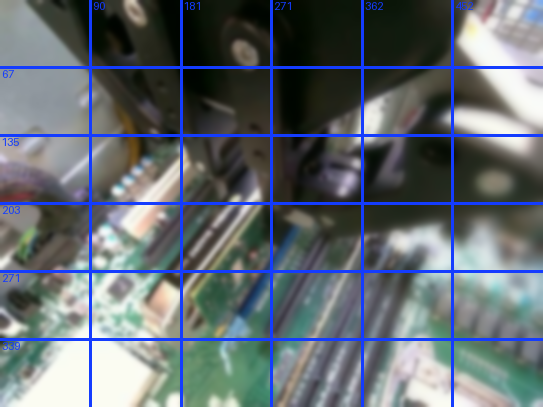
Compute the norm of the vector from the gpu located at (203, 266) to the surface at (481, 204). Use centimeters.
8.5 cm
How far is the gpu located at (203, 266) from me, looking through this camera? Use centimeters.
11.6 cm
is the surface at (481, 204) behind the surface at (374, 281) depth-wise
no
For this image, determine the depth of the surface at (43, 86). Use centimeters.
16.0 cm
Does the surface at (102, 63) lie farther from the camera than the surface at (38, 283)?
no
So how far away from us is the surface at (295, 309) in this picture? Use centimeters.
17.3 cm
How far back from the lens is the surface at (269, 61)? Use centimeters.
6.2 cm
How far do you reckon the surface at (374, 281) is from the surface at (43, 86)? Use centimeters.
19.5 cm
